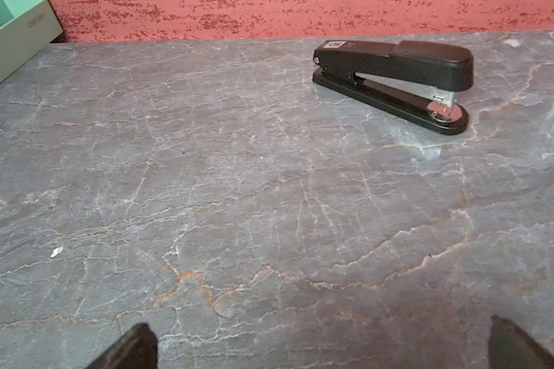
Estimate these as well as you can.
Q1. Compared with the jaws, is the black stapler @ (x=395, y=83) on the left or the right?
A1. Should be right.

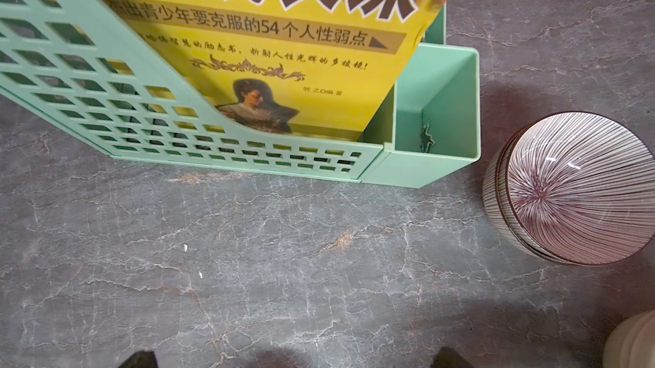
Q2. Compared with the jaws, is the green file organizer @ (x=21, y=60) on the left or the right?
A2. Should be left.

